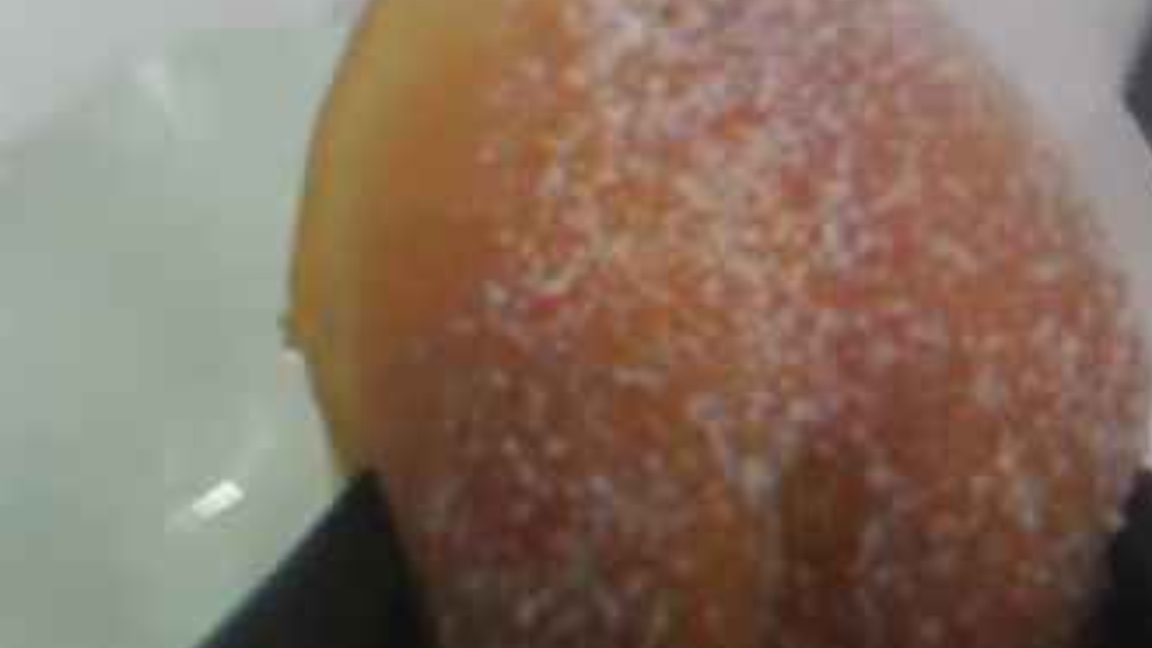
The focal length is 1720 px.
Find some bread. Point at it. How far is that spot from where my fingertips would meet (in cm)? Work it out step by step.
Where the fingertips would meet: at (760, 591), depth ≈ 12.0 cm
Bread: at (712, 316), depth ≈ 10.1 cm
Forward = object depth - fingertip depth = 10.1 - 12.0 = -1.9 cm
Right of the fingertips ≈ -0.3 cm
Down from the fingertips ≈ -2.1 cm
Total distance = √(forward² + right² + down²) = √((-1.9)² + (-0.3)² + (-2.1)²) = 2.8 cm
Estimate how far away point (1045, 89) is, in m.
0.362
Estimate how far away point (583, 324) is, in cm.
10.1
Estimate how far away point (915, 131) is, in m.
0.108
